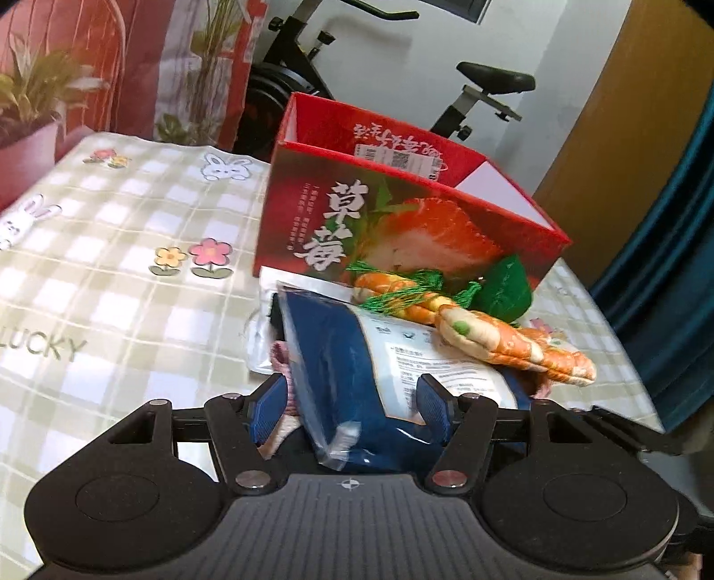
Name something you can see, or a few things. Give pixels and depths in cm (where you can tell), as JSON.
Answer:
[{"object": "green tasselled pouch", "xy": [504, 285], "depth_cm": 28.3}, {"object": "clear labelled bag", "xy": [338, 370]}, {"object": "teal curtain", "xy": [669, 267]}, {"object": "red strawberry box", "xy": [401, 209], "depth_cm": 25.8}, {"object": "checked tablecloth", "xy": [111, 276], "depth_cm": 23.6}, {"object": "orange flowered quilted cloth", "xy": [513, 345], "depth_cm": 18.3}]

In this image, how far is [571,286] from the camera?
539mm

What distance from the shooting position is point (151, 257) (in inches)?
10.56

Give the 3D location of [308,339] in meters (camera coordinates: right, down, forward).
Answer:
(-0.024, 0.021, 0.182)

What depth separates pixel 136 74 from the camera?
0.416 metres

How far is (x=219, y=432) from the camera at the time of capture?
0.075m

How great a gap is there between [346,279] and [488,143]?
119.3 centimetres

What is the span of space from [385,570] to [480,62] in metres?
1.412

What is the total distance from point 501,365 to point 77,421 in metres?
0.278

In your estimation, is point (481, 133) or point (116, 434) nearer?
point (116, 434)

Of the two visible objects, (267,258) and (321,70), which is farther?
(321,70)

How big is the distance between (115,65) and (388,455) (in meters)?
0.669

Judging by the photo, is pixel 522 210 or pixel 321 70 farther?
pixel 321 70

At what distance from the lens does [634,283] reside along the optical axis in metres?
0.692

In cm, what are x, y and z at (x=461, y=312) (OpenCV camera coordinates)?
(6.3, 0.6, 18.6)

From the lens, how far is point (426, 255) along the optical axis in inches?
11.60

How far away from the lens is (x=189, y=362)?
0.215 m

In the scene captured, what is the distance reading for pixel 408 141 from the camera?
0.431 meters
